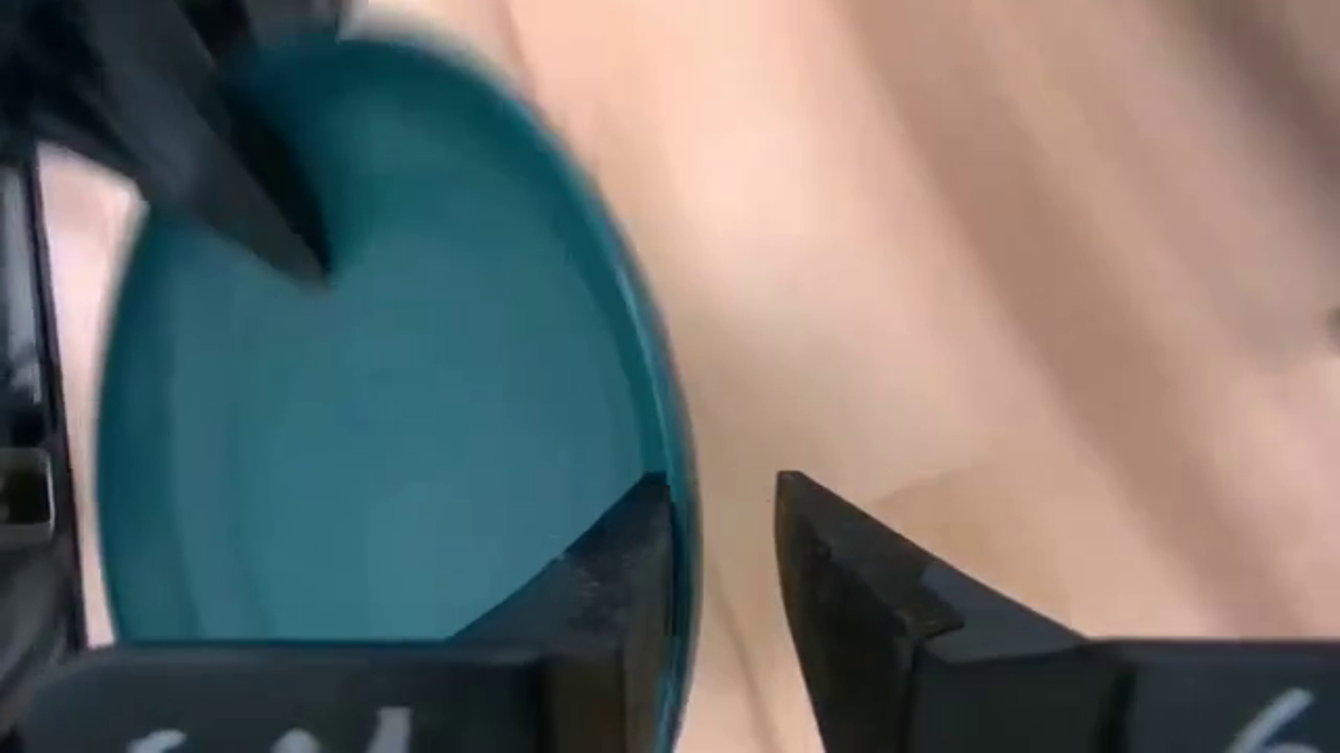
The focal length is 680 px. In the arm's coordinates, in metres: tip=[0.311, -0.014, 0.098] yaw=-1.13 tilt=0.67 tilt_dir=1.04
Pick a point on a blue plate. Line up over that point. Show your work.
Blue plate: pixel (380, 431)
Going straight down, the gripper lands at: (844, 500)
Error right in the picture ≈ -0.097 m
Error up in the picture ≈ 0.016 m
Picture right, in the arm's axes = (cos(yaw), sin(yaw)) = (cos(-1.13), sin(-1.13)) = (0.427, -0.904)
Picture up, in the arm's axes = (-sin(yaw), cos(yaw)) = (0.904, 0.427)
Move = error right × picture right + error up × picture up = -0.097 × (0.427, -0.904) + 0.016 × (0.904, 0.427) = (-0.027, 0.095) m
Target = tip + move = (0.311, -0.014) + (-0.027, 0.095) = (0.284, 0.081) m
Length of the move = √((-0.027)² + 0.095²) = 0.099 m
Already lined up (within 0.02 m)? 0.099 ≥ 0.02, so no
